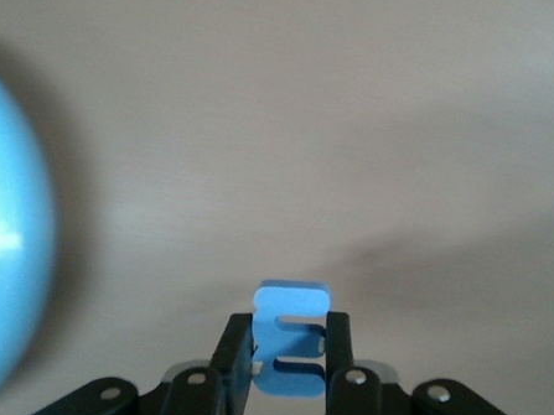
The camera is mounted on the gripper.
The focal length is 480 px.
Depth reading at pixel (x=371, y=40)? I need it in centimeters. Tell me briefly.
The z-distance from the camera to pixel (x=371, y=40) is 21 centimeters.
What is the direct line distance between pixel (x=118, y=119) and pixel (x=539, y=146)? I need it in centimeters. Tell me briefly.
distance from pixel (x=118, y=119) to pixel (x=539, y=146) is roughly 20 centimeters
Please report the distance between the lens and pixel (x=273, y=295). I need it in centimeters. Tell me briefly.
Pixel (x=273, y=295) has a depth from the camera of 15 centimeters.
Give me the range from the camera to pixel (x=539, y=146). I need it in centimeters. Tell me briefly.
In this image, the depth of pixel (x=539, y=146) is roughly 21 centimeters.
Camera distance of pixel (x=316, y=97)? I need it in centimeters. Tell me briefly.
Pixel (x=316, y=97) lies at roughly 22 centimeters from the camera.
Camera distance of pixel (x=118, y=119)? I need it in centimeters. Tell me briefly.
From the lens, pixel (x=118, y=119) is about 23 centimeters away.
